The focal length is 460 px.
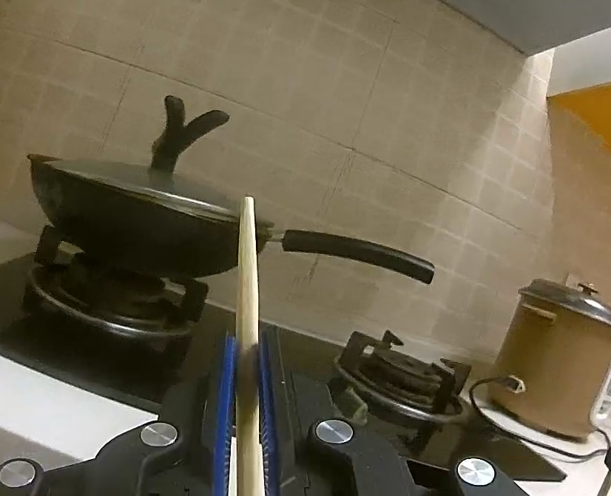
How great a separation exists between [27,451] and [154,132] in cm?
65.0

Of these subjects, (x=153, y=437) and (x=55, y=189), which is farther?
(x=55, y=189)

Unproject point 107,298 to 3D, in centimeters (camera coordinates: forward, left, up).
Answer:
(46.6, 21.6, -5.7)

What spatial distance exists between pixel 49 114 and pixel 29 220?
0.20 meters

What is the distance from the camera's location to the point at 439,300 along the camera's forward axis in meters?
0.94

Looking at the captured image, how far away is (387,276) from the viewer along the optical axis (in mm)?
898

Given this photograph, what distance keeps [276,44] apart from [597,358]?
0.80 m

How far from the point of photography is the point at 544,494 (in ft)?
1.29

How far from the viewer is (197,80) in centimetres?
77.0

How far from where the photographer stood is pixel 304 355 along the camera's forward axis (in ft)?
2.08

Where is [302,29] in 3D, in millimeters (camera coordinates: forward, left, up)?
(805, -4, 419)

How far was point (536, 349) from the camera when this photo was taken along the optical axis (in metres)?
0.70

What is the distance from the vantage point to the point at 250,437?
0.11 m

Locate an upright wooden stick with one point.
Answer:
(248, 276)

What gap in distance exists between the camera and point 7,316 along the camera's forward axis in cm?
34.3

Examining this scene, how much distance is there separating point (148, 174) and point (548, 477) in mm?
585

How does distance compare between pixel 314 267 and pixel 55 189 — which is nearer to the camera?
pixel 55 189

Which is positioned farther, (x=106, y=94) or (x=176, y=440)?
(x=106, y=94)
